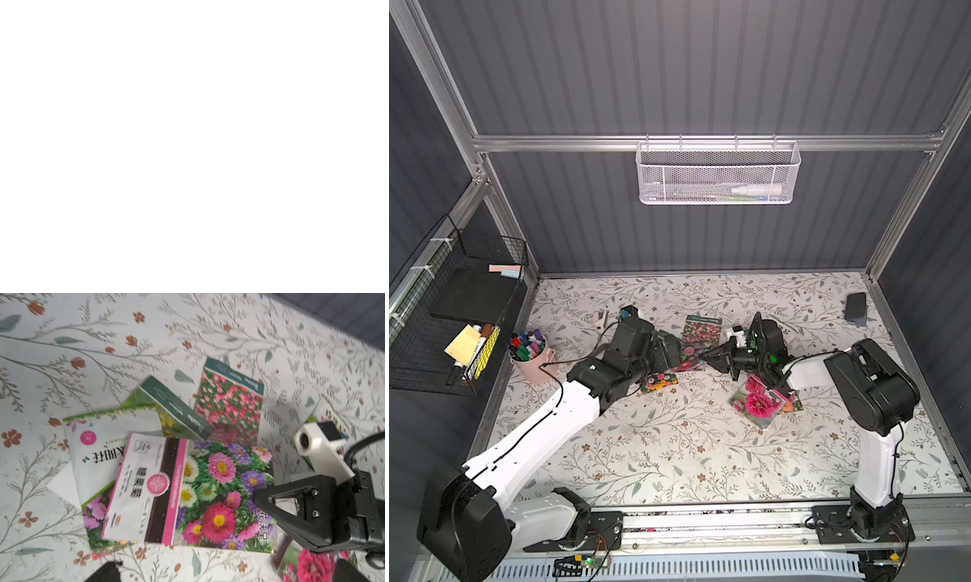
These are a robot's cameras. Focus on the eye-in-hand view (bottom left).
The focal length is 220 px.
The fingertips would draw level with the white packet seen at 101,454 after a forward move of six inches.
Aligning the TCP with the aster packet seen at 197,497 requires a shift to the left.
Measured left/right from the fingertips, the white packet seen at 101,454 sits six inches to the left.
